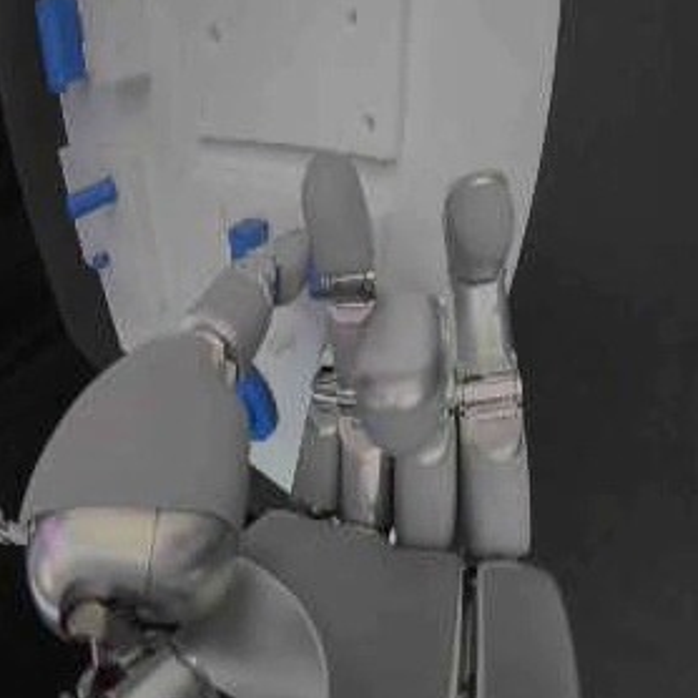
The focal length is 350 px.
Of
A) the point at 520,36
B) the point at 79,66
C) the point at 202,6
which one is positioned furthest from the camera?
the point at 79,66

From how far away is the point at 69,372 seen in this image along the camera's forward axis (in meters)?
0.85

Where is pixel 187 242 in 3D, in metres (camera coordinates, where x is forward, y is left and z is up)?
(0.195, 0.102, 0.054)

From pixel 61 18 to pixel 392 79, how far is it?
0.24 m

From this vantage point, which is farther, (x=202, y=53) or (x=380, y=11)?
(x=202, y=53)

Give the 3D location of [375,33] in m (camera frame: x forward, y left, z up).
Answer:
(0.096, -0.012, 0.084)

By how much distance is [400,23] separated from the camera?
92 mm

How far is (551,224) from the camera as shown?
106 millimetres

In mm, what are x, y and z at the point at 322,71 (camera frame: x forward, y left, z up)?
(109, 7, 82)

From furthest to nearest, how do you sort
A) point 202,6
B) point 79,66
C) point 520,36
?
point 79,66, point 202,6, point 520,36

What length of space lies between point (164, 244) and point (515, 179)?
0.21 metres

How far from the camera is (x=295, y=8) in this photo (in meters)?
0.10

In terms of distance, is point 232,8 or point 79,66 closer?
point 232,8

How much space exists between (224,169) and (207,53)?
1.89 inches

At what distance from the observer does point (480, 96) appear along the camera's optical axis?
0.10 metres

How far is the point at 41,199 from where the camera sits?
1.132 ft

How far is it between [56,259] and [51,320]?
0.79m

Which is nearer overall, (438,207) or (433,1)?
(433,1)

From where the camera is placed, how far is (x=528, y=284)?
0.393 ft

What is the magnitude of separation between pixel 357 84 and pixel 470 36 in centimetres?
4.1

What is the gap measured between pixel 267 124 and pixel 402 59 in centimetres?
6.2

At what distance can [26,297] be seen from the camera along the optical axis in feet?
2.68

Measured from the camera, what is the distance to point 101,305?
35.6cm
